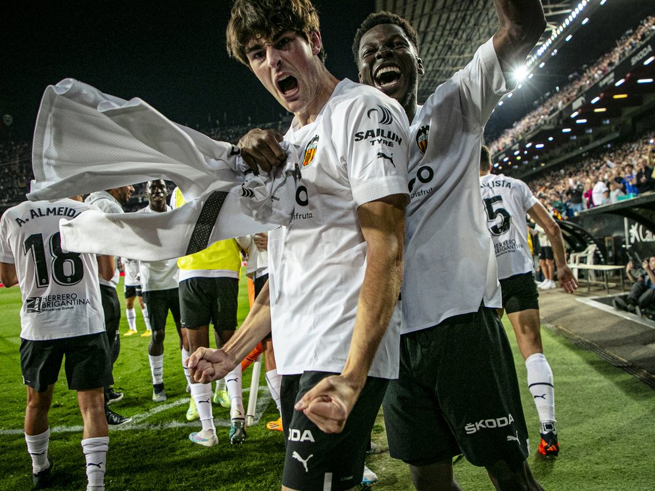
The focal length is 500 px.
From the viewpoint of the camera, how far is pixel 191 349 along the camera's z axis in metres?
4.86

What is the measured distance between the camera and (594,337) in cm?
730

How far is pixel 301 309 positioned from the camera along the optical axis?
1477 millimetres

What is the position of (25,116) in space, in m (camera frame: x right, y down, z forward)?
(-36.04, -15.52, 61.57)

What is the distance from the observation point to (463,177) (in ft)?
6.45

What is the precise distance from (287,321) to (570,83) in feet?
129

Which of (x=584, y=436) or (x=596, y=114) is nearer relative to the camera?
(x=584, y=436)

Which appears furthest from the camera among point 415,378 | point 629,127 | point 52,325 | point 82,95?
point 629,127

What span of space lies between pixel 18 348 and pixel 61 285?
8.87m

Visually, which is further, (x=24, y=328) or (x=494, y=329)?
(x=24, y=328)

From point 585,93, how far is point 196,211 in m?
29.6

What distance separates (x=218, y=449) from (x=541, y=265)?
1354cm

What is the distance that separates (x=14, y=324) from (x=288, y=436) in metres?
16.3

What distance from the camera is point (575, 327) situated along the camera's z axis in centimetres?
826

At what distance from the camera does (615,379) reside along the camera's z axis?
5190 millimetres

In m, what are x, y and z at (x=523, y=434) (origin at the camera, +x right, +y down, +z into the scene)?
(0.74, 0.72, 1.86)

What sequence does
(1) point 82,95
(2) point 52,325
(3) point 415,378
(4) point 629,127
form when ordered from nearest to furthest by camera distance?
(1) point 82,95
(3) point 415,378
(2) point 52,325
(4) point 629,127

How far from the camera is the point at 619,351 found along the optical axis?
6.27 m

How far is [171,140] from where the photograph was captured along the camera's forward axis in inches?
56.3

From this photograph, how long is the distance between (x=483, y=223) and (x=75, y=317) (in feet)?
10.1

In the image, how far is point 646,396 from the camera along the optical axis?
14.9 feet

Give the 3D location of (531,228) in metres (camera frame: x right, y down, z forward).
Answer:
(6.74, -0.56, 16.12)

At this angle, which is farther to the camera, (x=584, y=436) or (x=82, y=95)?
(x=584, y=436)
